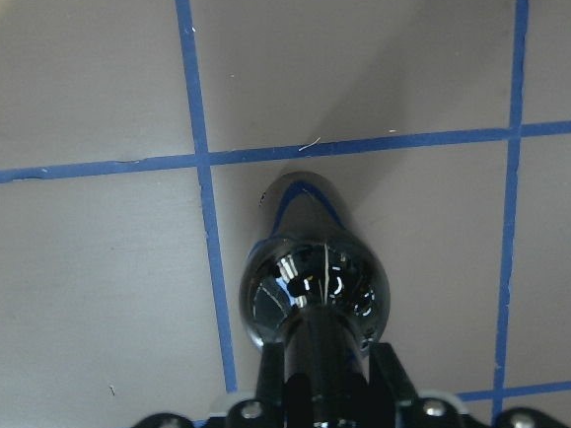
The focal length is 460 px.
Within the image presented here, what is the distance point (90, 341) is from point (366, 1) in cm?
34.6

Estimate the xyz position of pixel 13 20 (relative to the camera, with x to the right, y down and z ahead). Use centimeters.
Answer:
(-18.8, -13.4, 31.4)

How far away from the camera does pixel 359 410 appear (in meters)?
0.131

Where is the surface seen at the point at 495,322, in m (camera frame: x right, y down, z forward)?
(0.183, 0.095, 0.396)

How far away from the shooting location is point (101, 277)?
372mm

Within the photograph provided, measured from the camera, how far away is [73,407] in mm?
406

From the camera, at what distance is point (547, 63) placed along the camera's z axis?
0.334 metres

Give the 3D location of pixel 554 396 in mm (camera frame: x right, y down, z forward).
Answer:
(251, 170, 422)

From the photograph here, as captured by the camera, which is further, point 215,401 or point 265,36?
point 215,401

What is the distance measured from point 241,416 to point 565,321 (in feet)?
1.274

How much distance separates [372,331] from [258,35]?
22.3 centimetres

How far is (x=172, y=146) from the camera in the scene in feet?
1.124

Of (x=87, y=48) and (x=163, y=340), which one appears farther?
(x=163, y=340)

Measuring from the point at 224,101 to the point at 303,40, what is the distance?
7.1cm

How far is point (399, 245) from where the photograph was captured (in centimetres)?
37.2

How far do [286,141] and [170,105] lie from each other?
3.52 inches

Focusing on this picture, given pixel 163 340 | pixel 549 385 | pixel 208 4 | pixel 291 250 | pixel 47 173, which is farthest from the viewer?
pixel 549 385

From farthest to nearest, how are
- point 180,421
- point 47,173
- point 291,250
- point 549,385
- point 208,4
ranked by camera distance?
point 549,385
point 47,173
point 208,4
point 291,250
point 180,421

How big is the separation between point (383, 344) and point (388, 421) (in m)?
0.032

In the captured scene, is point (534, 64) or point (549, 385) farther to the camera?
point (549, 385)

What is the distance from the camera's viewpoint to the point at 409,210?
36.4 centimetres

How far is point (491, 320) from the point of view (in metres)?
0.396

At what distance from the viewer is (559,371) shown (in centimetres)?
41.4
